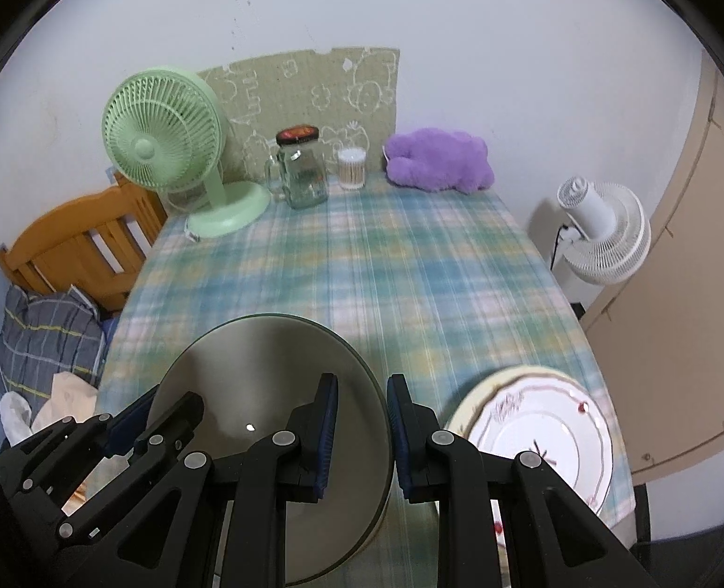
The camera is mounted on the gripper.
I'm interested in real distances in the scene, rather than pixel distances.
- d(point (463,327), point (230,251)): 36.7 centimetres
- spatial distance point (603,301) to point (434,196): 109.2 centimetres
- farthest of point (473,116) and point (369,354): point (473,116)
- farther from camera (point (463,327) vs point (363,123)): point (363,123)
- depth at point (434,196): 52.8 centimetres
